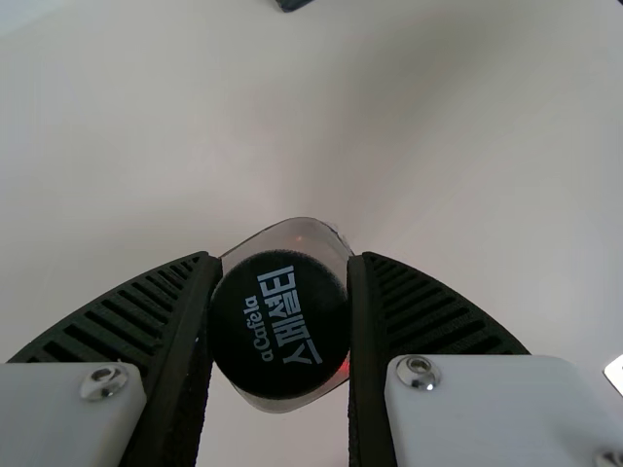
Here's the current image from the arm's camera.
Input: Need the farther of the spot at (406, 65) and the coffee bottle @ (280, 326) from the camera.
Output: the spot at (406, 65)
Input: Please compute the straight-line distance between the coffee bottle @ (280, 326) and the spot at (595, 278). Write numbers in words.
Output: thirty-two centimetres
Input: Along the viewing direction, how far away is the spot at (213, 153)? Write numbers in words.
Output: thirty-four centimetres
